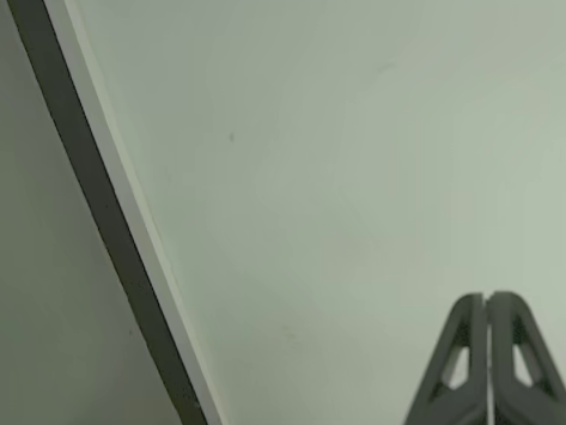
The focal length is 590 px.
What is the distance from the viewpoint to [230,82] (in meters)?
0.68

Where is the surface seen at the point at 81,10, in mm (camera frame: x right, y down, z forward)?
(-193, -203, 696)

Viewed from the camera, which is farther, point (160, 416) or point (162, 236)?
point (160, 416)

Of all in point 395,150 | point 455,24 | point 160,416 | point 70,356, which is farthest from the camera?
point 160,416

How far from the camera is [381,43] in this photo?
0.60 metres

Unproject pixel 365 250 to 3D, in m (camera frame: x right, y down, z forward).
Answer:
(0.100, 0.047, 0.728)

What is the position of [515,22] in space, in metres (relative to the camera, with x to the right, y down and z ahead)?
(0.220, -0.188, 0.546)

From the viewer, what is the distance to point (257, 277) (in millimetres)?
798

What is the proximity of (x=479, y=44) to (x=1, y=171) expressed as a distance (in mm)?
502

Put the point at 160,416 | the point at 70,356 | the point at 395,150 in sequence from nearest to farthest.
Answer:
1. the point at 395,150
2. the point at 70,356
3. the point at 160,416

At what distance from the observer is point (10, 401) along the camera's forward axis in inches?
27.60

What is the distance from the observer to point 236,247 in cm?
78.5

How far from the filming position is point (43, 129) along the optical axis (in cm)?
75.8

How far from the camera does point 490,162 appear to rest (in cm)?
62.0

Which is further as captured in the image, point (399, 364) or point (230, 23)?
point (399, 364)

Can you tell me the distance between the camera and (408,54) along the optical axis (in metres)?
0.60

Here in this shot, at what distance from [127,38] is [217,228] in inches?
9.02

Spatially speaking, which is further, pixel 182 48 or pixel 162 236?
pixel 162 236

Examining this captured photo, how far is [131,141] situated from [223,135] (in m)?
0.11

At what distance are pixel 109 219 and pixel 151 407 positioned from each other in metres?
0.29

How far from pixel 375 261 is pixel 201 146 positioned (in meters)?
0.24

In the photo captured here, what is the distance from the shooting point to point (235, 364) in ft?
2.93

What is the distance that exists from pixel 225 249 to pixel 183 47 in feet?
0.81
